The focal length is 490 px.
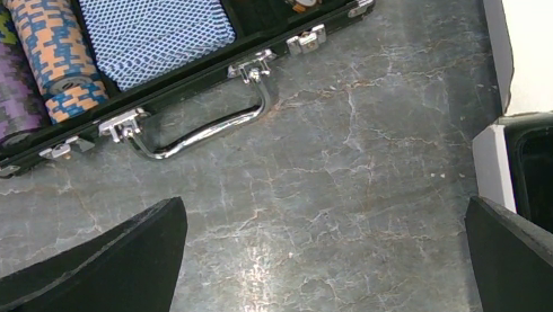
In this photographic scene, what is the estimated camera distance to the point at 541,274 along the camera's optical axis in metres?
0.093

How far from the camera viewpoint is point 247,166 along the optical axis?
14.14 inches

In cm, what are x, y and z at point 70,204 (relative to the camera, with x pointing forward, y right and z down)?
(37.2, -14.7, 3.5)

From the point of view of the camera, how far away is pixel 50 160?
0.379 meters

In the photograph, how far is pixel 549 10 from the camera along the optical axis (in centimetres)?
28.0

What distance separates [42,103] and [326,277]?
231 millimetres

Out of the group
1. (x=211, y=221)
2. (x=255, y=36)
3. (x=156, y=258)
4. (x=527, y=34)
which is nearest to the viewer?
(x=156, y=258)

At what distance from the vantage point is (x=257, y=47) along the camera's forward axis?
333 millimetres

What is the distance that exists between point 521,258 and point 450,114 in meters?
0.259

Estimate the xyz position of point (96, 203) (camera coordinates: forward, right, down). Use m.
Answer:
(0.369, -0.128, 0.034)

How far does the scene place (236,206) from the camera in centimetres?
35.6

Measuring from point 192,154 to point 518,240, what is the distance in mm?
285

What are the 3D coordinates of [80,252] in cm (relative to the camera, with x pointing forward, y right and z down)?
(10.5, -4.0, 2.0)

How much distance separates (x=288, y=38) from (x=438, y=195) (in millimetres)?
152

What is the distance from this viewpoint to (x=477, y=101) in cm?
34.4

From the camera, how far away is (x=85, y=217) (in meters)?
0.369

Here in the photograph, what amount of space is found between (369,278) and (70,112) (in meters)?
0.228

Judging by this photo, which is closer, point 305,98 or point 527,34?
point 527,34

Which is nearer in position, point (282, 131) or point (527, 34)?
point (527, 34)

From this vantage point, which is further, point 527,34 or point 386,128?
point 386,128

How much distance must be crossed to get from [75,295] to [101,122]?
266mm

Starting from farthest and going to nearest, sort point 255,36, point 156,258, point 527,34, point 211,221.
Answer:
point 211,221
point 255,36
point 527,34
point 156,258

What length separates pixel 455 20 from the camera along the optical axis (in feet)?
1.166
